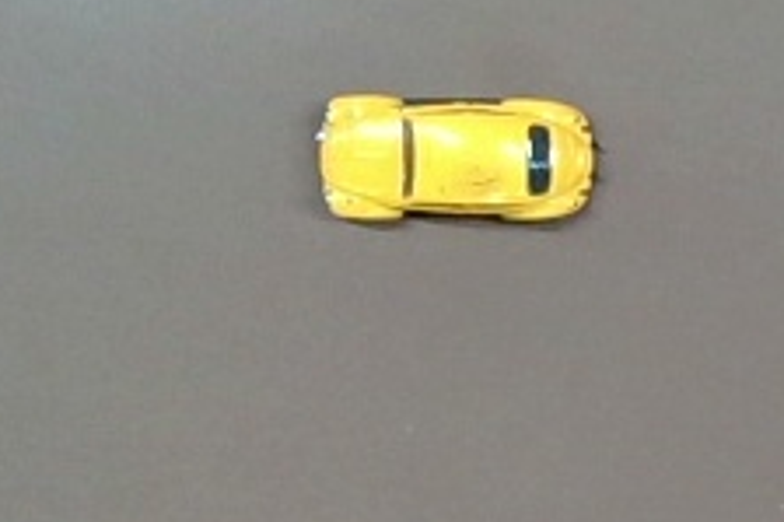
length of the car @ [516, 159]: 0.107 meters
the car @ [516, 159] aperture needed: 0.044 meters
